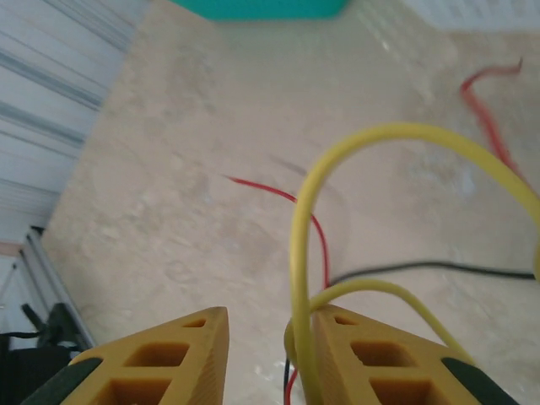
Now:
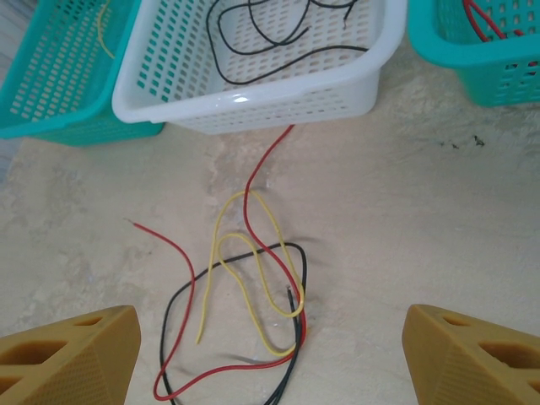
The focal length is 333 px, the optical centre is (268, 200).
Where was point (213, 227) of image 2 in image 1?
[407, 186]
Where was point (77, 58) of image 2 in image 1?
out of view
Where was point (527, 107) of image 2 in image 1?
out of view
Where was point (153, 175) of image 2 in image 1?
[315, 79]
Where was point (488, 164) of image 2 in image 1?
out of view
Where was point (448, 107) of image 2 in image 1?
out of view
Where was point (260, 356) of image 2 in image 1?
out of view
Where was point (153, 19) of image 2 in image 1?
out of view
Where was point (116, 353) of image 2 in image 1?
on the gripper
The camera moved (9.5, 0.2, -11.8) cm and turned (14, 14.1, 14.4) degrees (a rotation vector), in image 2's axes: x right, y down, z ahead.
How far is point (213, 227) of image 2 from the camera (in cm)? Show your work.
In image 1: (407, 186)
Lens distortion: small
Corrected for the turn = (407, 186) rotated by (-14, -14.1, -14.4) degrees = (322, 243)
Shift in x = 322 - 213 = 109 px
Pixels from centre = 322 - 268 = 54 px
Depth = (focal length * move right - pixels from centre * move ahead) / shift = (333 * 9.5 - 54 * (-11.8)) / 109 = (3163.5 - (-637.2)) / 109 = 3800.7 / 109 = 34.9 cm
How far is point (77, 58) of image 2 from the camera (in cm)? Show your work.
In image 1: out of view, so can't triangulate
Depth by eye ≈ 54.0 cm
